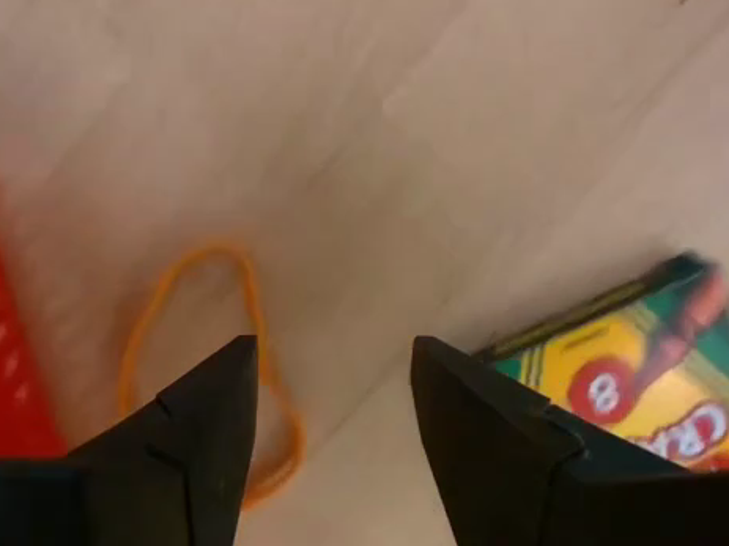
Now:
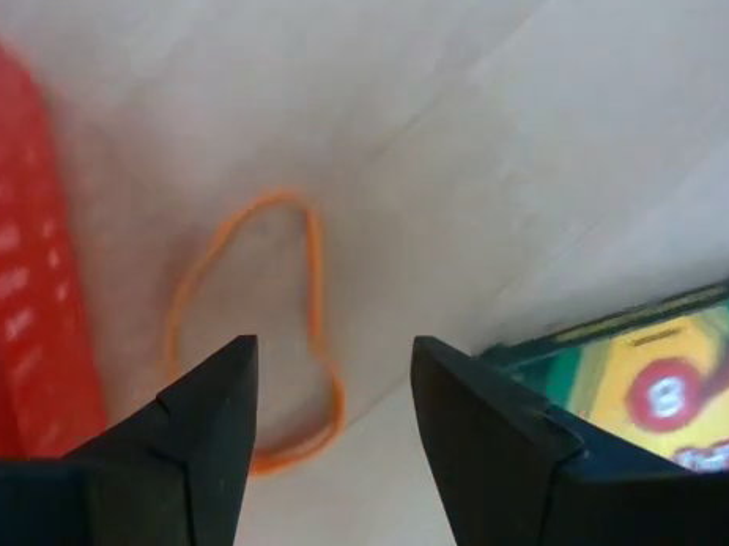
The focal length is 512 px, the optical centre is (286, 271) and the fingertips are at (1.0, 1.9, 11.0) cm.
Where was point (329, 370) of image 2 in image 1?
[283, 408]
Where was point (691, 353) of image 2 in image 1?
[619, 350]
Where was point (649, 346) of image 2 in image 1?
[580, 349]
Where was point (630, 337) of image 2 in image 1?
[561, 342]
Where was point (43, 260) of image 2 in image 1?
out of view
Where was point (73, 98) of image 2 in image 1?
[5, 177]
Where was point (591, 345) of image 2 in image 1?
[527, 353]
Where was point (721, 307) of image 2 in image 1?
[639, 304]
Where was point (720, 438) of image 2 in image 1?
[658, 425]
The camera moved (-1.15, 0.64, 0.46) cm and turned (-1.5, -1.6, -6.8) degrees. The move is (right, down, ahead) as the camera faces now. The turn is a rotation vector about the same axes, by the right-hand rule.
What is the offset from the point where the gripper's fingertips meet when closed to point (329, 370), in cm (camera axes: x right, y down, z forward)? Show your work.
Match in image 1: (283, 408)
Lens distortion: small
Without the rotation = (283, 408) rotated by (1.5, 1.6, 6.8) degrees = (282, 393)
Shift in x = 282 − 329 = -47 px
Pixels from centre = 282 − 286 = -4 px
Depth = (focal length × move right − pixels from centre × move ahead) / shift = (512 × (-1.15) − (-4) × 0.46) / (-47) = (-588.8 − (-1.84)) / (-47) = -586.96 / (-47) = 12.5 cm
Right of the camera = (x − centre x) × depth / focal length = (329 − 286) × 12.5 / 512 = 1.0 cm
Down from the camera = (y − centre y) × depth / focal length = (370 − 271) × 12.5 / 512 = 2.4 cm
From the fingertips = (right, down, depth) − fingertips = (1.0, 2.4, 12.5) − (1.0, 1.9, 11.0) = (0.0, 0.5, 1.5) cm
Between the fingers? maybe
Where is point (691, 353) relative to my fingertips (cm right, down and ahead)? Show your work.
Match in image 1: (619, 350)
Lens distortion: small
Without the rotation = (619, 350) rotated by (1.5, 1.6, 6.8) degrees = (627, 378)
Shift in x = 627 − 691 = -64 px
Pixels from centre = 627 − 286 = 341 px
Depth = (focal length × move right − pixels from centre × move ahead) / shift = (512 × (-1.15) − 341 × 0.46) / (-64) = (-588.8 − 156.86) / (-64) = -745.66 / (-64) = 11.7 cm
Right of the camera = (x − centre x) × depth / focal length = (691 − 286) × 11.7 / 512 = 9.3 cm
Down from the camera = (y − centre y) × depth / focal length = (353 − 271) × 11.7 / 512 = 1.9 cm
From the fingertips = (right, down, depth) − fingertips = (9.3, 1.9, 11.7) − (1.0, 1.9, 11.0) = (8.3, 0.0, 0.7) cm
Between the fingers? no
